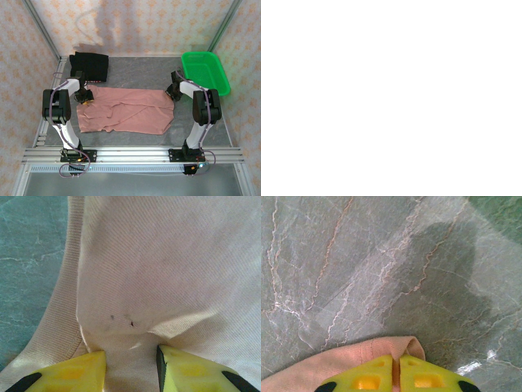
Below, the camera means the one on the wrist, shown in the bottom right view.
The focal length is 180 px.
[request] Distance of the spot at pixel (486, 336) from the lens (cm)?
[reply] The z-distance from the camera to the spot at pixel (486, 336) is 8.1 cm.
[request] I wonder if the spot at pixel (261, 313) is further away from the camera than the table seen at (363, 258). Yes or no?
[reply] Yes.
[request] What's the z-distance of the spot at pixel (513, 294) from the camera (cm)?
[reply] The range from the camera to the spot at pixel (513, 294) is 7.4 cm.
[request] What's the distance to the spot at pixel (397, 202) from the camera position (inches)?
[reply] The spot at pixel (397, 202) lies at roughly 3.0 in from the camera.
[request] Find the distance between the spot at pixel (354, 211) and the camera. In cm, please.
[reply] Along the camera's viewing axis, the spot at pixel (354, 211) is 8.3 cm out.
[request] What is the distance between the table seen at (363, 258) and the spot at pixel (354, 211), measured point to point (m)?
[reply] The distance separating the table seen at (363, 258) and the spot at pixel (354, 211) is roughly 0.022 m.
